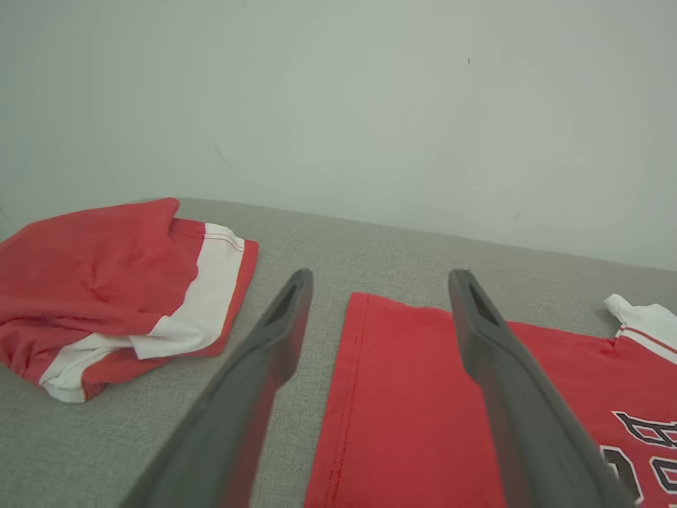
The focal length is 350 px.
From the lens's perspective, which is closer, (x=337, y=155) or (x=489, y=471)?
(x=489, y=471)

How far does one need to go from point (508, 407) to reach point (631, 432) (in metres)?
0.269

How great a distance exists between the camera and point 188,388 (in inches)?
9.27

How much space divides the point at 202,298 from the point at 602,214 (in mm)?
710

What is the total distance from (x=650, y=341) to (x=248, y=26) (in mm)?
638

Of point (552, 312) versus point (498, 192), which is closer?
point (552, 312)

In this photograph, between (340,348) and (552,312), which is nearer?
(340,348)

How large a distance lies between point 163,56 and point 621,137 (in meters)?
0.771

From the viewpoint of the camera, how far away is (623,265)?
0.478 meters

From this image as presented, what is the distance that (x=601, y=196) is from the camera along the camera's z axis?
1.940 ft

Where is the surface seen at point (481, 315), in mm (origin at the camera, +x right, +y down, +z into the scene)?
(35, 15, 83)

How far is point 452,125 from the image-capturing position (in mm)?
553

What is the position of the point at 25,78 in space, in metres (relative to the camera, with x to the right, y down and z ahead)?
(-0.505, -0.282, 0.567)

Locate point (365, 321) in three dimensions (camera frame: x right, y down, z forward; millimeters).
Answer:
(23, 56, 289)

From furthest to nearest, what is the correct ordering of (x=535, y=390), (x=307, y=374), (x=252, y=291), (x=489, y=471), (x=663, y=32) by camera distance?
(x=663, y=32) > (x=252, y=291) > (x=307, y=374) > (x=489, y=471) > (x=535, y=390)

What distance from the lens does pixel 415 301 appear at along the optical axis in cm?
32.4

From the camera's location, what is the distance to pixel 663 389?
262 mm

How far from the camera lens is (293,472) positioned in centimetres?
20.1

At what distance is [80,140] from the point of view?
24.15 inches

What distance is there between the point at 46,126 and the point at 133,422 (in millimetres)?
626

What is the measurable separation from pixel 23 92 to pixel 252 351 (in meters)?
0.761

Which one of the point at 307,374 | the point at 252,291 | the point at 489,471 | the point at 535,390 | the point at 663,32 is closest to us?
the point at 535,390

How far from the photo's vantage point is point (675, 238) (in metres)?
0.621
